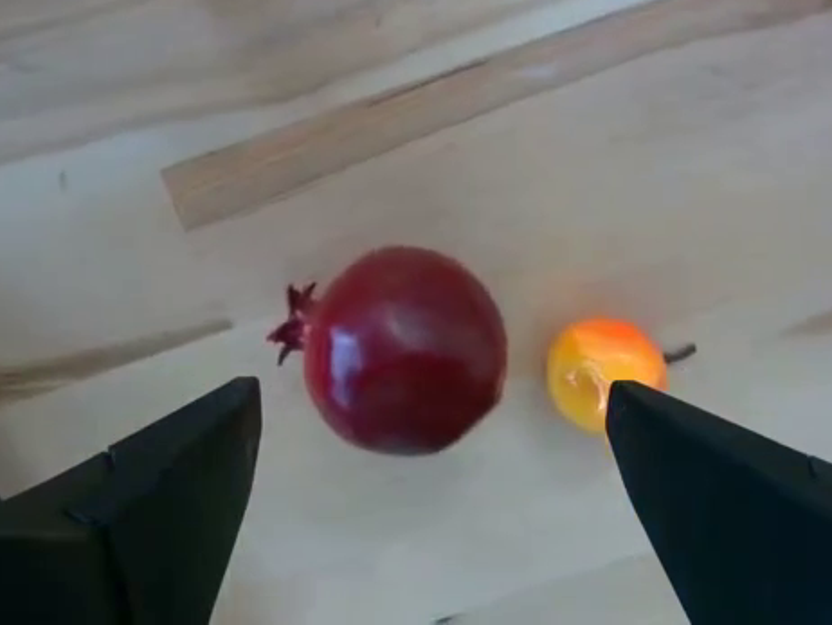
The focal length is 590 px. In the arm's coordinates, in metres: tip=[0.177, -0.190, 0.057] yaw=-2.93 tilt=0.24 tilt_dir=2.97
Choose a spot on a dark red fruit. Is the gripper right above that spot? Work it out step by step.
Dark red fruit: at (404, 348)
Spot straight below the gripper: (417, 378)
Error right in the picture ≈ -0.002 m
Error up in the picture ≈ 0.006 m
Picture right, in the arm's axes = (cos(yaw), sin(yaw)) = (cos(-2.93), sin(-2.93)) = (-0.978, -0.210)
Picture up, in the arm's axes = (-sin(yaw), cos(yaw)) = (0.210, -0.978)
Move = error right × picture right + error up × picture up = -0.002 × (-0.978, -0.210) + 0.006 × (0.210, -0.978) = (0.003, -0.005) m
Target = tip + move = (0.177, -0.190) + (0.003, -0.005) = (0.180, -0.195) m
Distance to move = √(0.003² + (-0.005)²) = 0.006 m
Lined up (within 0.02 m)? 0.006 < 0.02, so yes
